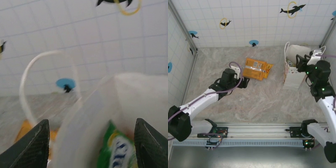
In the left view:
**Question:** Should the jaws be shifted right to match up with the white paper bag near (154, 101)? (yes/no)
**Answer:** Yes.

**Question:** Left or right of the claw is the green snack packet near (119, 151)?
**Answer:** Right.

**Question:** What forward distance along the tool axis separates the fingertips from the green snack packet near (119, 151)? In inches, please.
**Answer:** ~4.5 inches.

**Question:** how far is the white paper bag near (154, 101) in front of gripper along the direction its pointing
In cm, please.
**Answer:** ~14.0 centimeters.

